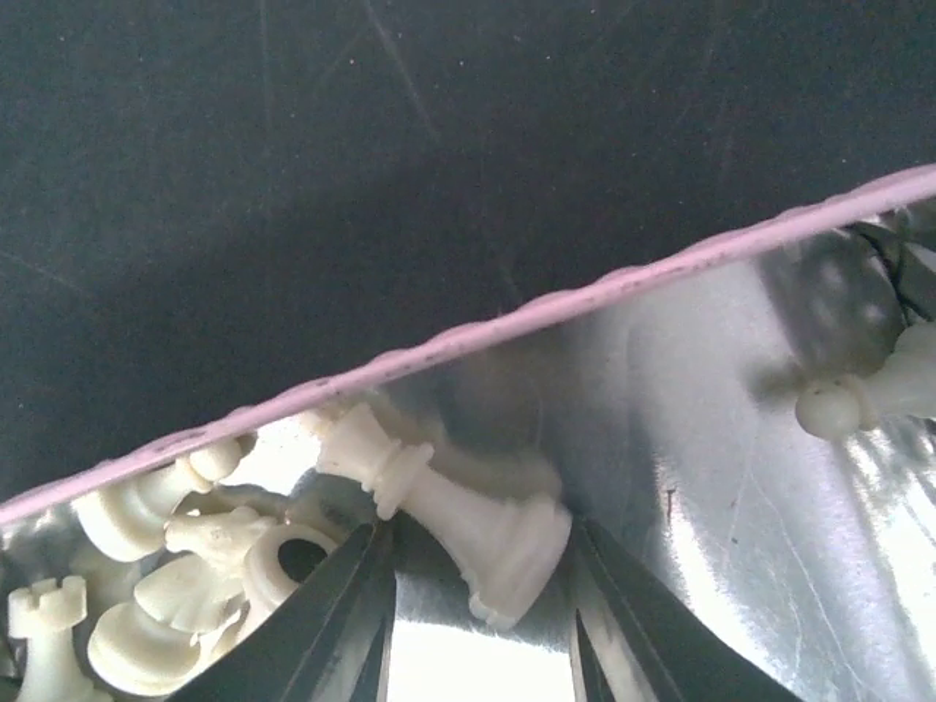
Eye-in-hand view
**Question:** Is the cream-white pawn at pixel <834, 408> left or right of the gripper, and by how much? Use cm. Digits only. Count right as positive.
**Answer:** 5.0

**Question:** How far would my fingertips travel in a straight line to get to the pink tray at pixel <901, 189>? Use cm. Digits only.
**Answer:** 7.5

